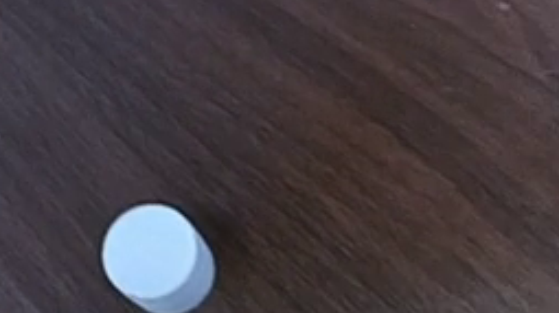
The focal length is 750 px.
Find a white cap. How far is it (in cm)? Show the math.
Pixel: (156, 254)
Edges: (124, 295), (194, 225)
Size in pixels = √((194 − 124)² + (295 − 225)²) = 99 px
Physical size ≈ 2.3 cm
Depth = focal length × physical size / size in pixels = 750 × 2.3 / 99 = 17.4 cm
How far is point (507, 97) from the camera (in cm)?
19.2
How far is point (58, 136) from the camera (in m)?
0.215
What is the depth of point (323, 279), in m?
0.186
